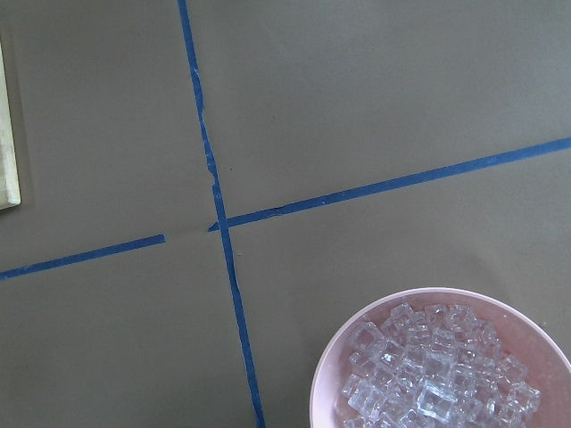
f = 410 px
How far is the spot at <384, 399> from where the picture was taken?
37.0 centimetres
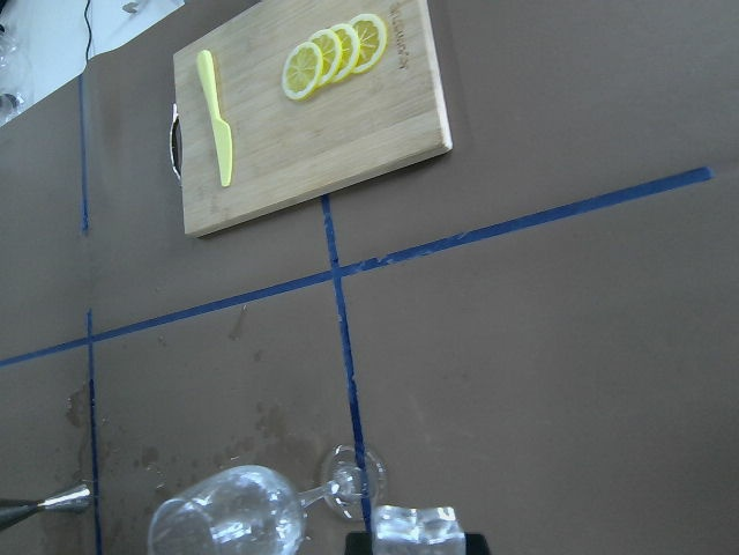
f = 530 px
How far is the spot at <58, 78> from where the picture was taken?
103.0 centimetres
